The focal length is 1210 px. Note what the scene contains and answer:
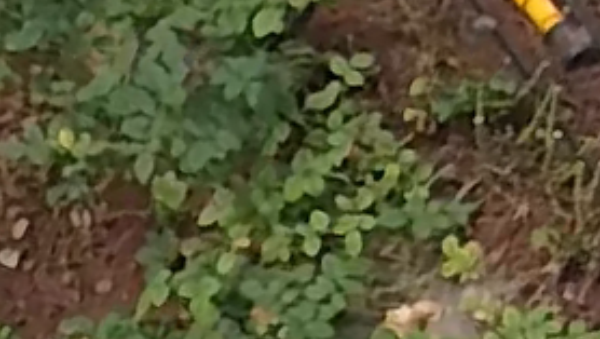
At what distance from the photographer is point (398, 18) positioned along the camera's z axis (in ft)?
5.907

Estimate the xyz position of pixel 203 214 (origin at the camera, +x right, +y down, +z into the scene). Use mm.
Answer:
(-133, 63, 1683)

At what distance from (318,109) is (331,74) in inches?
4.35

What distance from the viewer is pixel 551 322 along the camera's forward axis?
1395 mm

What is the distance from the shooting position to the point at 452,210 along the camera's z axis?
156.5cm

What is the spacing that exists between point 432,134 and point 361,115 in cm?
12.3

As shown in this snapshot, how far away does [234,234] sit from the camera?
1.607 metres

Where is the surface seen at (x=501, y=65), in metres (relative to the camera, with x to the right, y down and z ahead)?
(0.269, -0.138, 1.603)

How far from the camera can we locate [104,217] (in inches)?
75.13

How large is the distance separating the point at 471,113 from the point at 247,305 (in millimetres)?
386

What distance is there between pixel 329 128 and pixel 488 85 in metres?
0.220

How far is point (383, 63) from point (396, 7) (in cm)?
10.6

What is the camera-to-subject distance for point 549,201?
4.835 feet

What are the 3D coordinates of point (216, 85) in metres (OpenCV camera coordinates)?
(-0.102, -0.104, 1.512)

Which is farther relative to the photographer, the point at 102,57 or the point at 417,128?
the point at 102,57

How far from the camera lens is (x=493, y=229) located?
1541 millimetres

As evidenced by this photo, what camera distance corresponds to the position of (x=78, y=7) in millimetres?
1933

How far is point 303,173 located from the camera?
1.598 m

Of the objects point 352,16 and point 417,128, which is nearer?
point 417,128

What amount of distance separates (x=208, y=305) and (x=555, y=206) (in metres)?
0.468
